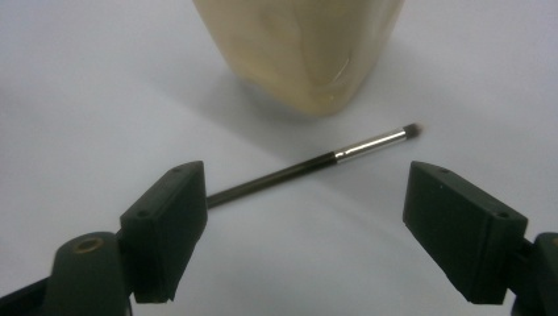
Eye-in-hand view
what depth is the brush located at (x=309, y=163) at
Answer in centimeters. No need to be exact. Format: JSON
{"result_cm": 17}

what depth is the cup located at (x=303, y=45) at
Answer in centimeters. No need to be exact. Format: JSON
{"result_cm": 10}

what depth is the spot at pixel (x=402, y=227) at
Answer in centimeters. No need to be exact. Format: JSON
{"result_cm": 16}

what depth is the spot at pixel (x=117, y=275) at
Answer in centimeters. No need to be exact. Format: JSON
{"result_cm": 5}

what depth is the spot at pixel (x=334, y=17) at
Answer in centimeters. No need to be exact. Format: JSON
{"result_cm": 9}

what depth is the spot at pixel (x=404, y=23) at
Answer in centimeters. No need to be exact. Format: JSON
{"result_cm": 19}

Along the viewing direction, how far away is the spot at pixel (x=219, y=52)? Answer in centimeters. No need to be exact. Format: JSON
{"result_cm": 20}

